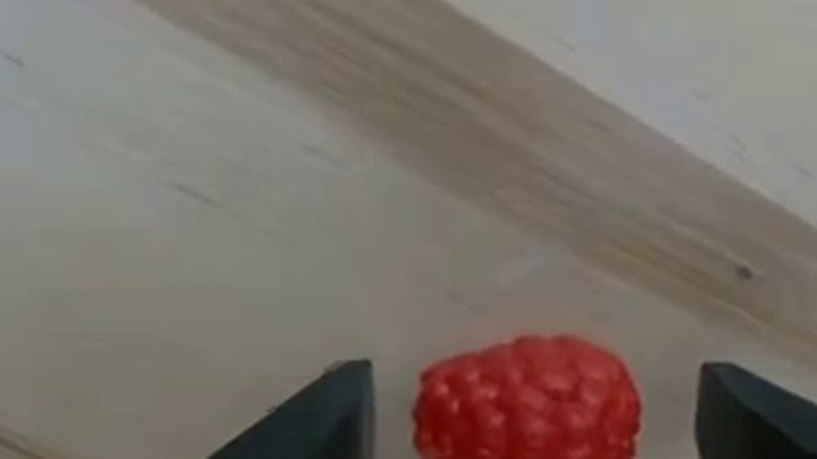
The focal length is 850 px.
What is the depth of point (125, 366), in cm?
10.7
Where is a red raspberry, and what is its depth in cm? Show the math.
Position in the image: (532, 429)
Edge pixels: (413, 435), (639, 435)
Size in the image = 639 - 413 = 226 px
True size: about 2.8 cm
Distance from the camera = focal length * true size / size in the image = 850 * 2.8 / 226 = 10.5 cm
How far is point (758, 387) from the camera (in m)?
0.098
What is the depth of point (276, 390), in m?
0.109
